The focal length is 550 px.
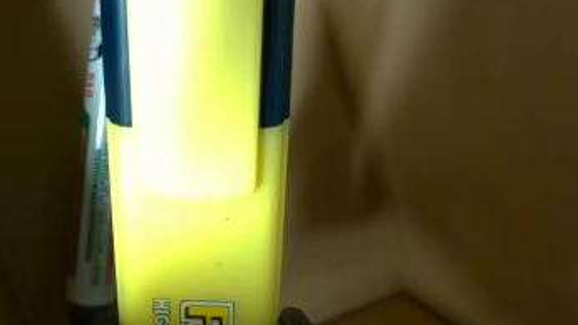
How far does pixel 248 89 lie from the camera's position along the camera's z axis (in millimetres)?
62

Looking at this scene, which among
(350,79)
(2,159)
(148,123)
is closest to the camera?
(148,123)

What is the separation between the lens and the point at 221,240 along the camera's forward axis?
67mm

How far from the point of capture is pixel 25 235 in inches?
6.51

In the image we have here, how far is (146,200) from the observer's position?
0.07 meters

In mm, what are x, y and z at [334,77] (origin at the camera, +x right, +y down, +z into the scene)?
(15, -29, 191)

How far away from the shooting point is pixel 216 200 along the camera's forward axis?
65 millimetres

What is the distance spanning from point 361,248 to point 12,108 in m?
0.13

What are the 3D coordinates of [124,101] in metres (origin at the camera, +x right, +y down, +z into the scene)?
(-0.019, -0.007, 0.062)

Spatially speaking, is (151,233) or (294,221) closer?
(151,233)

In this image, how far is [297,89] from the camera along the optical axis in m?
0.19

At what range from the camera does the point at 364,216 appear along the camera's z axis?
20.4 cm

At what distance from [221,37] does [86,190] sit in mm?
115

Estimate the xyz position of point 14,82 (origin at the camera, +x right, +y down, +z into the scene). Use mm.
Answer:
(-85, -25, 157)

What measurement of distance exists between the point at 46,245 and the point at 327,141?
0.10m

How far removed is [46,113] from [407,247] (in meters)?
0.13

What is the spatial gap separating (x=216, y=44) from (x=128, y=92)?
12 millimetres

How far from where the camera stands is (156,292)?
6.9 centimetres

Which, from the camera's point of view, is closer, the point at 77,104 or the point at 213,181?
the point at 213,181

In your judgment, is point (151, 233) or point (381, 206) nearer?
point (151, 233)

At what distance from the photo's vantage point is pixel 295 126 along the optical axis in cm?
18.9

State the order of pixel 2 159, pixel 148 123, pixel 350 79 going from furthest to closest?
1. pixel 350 79
2. pixel 2 159
3. pixel 148 123

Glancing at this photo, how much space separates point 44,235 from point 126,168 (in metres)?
0.12
